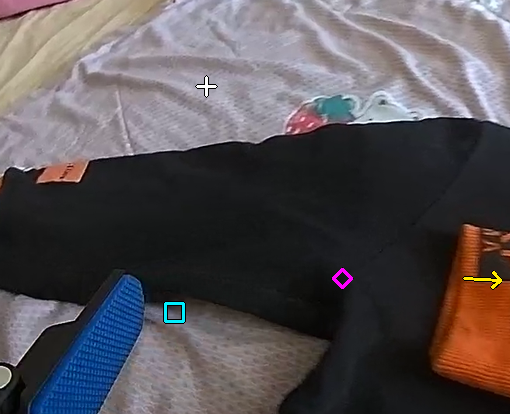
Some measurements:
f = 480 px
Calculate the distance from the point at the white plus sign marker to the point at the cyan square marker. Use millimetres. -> 206
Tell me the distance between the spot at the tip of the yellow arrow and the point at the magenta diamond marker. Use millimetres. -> 78
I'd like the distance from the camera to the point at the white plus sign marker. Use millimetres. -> 384
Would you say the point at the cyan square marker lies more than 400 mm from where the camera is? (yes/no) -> No
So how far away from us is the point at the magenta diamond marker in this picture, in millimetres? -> 218
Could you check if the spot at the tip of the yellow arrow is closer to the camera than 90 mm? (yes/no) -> No
